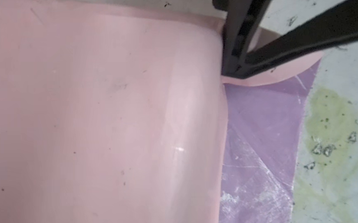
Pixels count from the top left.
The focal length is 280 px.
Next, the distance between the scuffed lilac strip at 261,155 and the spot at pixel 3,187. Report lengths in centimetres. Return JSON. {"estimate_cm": 14.9}
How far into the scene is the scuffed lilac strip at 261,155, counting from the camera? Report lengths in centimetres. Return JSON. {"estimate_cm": 18.6}
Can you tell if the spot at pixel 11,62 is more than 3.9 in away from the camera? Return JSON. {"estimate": true}
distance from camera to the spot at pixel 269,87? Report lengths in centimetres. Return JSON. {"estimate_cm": 19.5}
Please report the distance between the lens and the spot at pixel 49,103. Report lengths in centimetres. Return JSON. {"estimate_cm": 11.8}
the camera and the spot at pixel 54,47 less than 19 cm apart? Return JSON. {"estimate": true}
